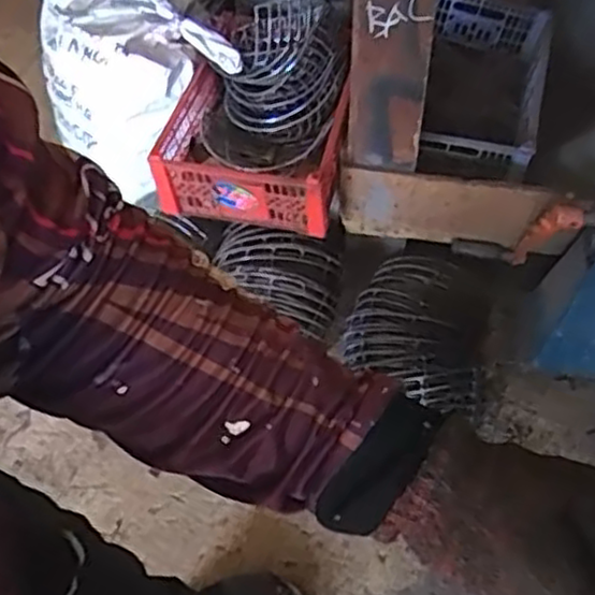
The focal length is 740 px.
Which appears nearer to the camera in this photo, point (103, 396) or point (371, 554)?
point (103, 396)

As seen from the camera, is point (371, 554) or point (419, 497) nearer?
point (419, 497)

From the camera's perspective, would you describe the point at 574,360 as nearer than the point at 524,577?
No

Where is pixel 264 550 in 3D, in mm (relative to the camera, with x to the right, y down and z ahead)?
(-48, 400, 1231)

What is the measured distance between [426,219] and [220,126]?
0.43 metres

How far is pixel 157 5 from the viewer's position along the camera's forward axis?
136.0cm

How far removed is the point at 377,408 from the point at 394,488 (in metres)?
0.04

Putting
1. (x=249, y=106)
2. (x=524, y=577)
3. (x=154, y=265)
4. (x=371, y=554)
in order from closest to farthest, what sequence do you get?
(x=524, y=577) → (x=154, y=265) → (x=371, y=554) → (x=249, y=106)

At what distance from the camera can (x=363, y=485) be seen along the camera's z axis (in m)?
0.35

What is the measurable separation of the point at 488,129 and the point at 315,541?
90.7 centimetres

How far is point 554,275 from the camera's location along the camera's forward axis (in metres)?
1.26

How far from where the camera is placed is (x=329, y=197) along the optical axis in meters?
1.38

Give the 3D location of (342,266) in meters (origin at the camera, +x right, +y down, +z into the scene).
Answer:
(0.085, -0.059, 1.387)

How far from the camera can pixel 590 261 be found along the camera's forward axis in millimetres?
1145

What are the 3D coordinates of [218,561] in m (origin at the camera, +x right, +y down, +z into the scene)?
(-0.120, 0.411, 1.223)

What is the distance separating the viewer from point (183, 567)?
4.054 ft

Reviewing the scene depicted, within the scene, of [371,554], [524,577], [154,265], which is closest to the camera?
[524,577]

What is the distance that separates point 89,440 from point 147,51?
697 mm

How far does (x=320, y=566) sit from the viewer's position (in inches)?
47.78

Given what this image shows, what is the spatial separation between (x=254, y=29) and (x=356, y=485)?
3.960 feet

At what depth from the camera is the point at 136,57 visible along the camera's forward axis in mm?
1352

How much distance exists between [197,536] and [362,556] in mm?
271

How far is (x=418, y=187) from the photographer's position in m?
1.29
